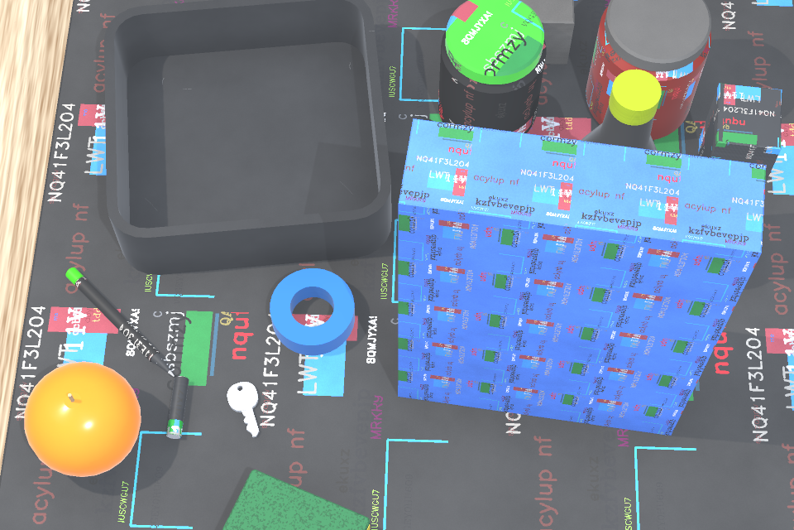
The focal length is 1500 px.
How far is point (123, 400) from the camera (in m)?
1.011
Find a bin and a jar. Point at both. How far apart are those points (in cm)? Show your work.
Bin: at (245, 134), depth ≈ 116.6 cm
Jar: at (492, 65), depth ≈ 107.2 cm
Offset in the image plane ≈ 19.1 cm
Depth offset = 116.6 − 107.2 = 9.4 cm
Straight-line distance = √(offset in the image plane² + depth offset²) = √(19.1² + 9.4²) = 21.3 cm
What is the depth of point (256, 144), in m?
1.162
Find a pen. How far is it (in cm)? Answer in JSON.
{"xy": [117, 319], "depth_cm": 109.1}
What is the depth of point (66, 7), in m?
2.084
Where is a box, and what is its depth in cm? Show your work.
Pixel: (567, 272)
Edge pixels: (398, 258), (736, 302)
Size in pixels = √((736 − 398)² + (302 − 258)²) = 341 px
Physical size ≈ 19.5 cm
Distance = focal length × physical size / size in pixels = 1500 × 19.5 / 341 = 85.8 cm
